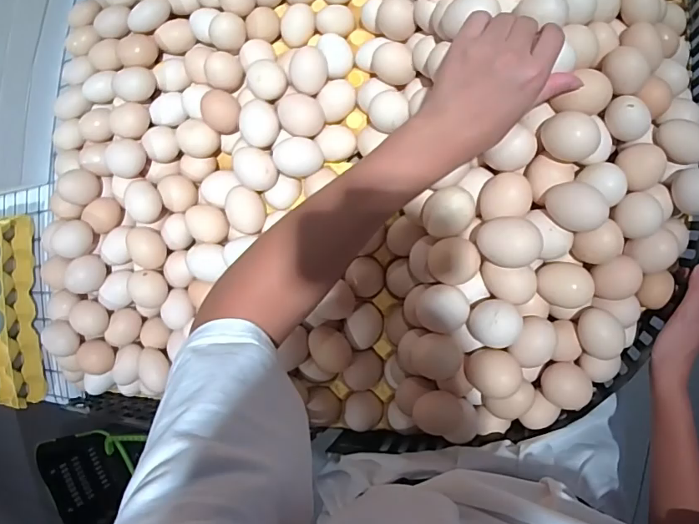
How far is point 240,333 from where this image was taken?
344 mm

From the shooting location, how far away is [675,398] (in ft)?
1.254

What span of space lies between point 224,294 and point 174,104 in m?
0.307

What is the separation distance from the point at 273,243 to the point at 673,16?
1.511ft

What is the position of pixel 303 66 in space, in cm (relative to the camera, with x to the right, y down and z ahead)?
(-5.6, -20.9, 51.7)

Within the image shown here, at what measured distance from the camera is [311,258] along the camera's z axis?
1.191 feet

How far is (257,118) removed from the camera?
1.749 feet

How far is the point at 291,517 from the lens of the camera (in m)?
0.271

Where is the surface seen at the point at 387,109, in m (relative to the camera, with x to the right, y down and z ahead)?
(0.032, -0.151, 0.491)

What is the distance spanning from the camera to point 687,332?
38.2 centimetres

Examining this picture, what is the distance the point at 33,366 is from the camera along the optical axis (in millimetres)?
715

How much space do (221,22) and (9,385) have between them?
582 millimetres

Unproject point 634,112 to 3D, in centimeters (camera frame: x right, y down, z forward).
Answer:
(23.2, -13.8, 37.5)

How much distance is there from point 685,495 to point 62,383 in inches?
33.94

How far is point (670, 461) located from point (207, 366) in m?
0.396

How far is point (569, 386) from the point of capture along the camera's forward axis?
1.437 ft

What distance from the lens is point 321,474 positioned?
20.98 inches
